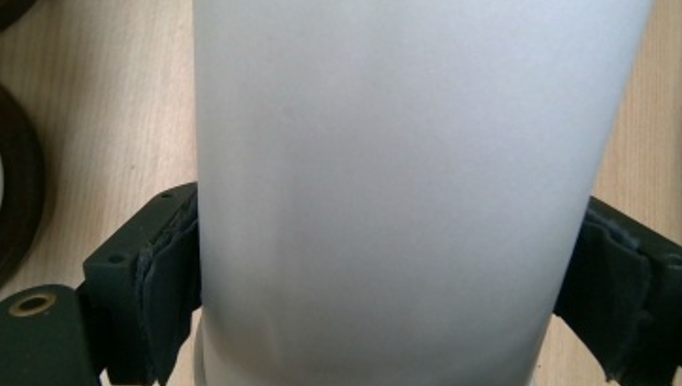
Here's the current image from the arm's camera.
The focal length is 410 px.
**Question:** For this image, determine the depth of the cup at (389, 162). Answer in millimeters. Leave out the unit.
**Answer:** 50

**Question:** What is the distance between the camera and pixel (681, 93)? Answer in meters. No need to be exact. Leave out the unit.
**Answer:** 0.21

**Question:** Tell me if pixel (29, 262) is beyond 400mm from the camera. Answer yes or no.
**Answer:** no

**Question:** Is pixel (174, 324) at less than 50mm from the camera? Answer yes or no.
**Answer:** no

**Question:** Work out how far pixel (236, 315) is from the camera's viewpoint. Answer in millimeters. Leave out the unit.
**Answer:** 67

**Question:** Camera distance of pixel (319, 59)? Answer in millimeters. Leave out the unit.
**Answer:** 47

